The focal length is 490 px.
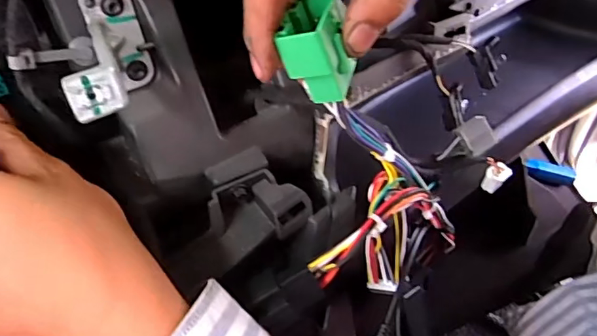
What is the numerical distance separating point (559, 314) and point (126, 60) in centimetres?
48.1

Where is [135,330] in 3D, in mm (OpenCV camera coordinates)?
(-70, 69, 214)

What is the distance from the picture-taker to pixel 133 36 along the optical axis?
0.275 meters

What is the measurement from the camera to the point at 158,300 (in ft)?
0.716

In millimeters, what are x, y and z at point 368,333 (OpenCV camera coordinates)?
(43, 101, 303)

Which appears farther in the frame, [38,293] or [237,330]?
[237,330]

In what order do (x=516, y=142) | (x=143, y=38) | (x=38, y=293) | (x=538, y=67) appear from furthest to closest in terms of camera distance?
(x=538, y=67), (x=516, y=142), (x=143, y=38), (x=38, y=293)

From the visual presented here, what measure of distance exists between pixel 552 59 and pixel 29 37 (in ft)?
1.316

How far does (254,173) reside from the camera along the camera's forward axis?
293 mm

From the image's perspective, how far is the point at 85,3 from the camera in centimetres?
25.5

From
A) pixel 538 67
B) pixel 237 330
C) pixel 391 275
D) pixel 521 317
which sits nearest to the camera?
pixel 237 330

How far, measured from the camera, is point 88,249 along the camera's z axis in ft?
0.697

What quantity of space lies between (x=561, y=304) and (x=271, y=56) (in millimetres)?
450

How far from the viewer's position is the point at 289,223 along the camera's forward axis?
28.6 cm

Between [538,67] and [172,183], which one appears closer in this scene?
[172,183]

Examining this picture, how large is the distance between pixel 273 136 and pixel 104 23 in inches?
4.58

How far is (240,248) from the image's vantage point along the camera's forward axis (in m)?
0.281

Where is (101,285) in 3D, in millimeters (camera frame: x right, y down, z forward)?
(-83, 50, 212)

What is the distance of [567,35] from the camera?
435 millimetres

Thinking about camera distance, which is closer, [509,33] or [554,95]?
[554,95]

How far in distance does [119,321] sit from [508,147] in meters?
0.293

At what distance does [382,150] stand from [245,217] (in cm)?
9.0

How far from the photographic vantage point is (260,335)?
24.3 cm
